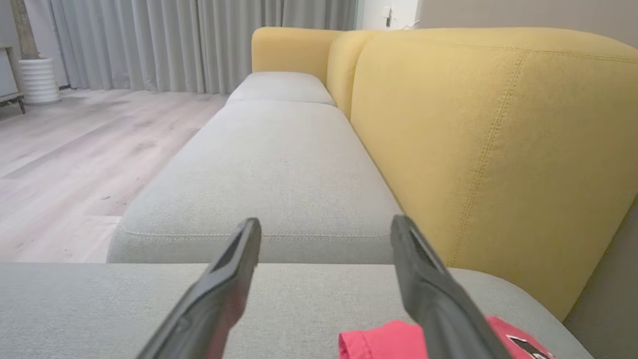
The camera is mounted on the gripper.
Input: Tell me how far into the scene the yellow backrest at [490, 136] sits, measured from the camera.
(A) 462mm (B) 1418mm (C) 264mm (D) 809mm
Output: (A)
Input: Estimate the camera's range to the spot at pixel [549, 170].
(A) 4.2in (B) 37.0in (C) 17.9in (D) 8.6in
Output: (C)
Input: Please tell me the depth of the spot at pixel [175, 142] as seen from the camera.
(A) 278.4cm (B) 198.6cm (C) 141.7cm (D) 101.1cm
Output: (B)
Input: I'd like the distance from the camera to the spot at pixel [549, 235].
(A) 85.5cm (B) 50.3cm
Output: (B)
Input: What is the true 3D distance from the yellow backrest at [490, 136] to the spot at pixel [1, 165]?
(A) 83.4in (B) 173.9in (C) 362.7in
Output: (A)
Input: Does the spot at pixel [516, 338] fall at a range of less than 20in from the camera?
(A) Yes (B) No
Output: (A)
